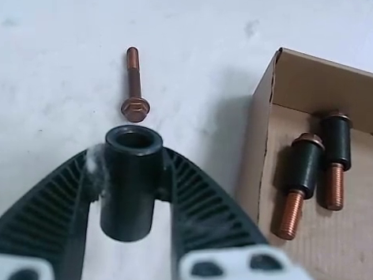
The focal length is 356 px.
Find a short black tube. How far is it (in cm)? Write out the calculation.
Location: (131, 181)
Edges: (128, 242), (135, 126)
Span in pixels = √((135 − 128)² + (242 − 126)²) = 116 px
Real span ≈ 4.1 cm
Distance = focal length × real span / span in pixels = 356 × 4.1 / 116 = 12.6 cm
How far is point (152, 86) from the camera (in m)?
0.294
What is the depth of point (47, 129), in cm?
25.4
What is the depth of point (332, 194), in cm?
22.3
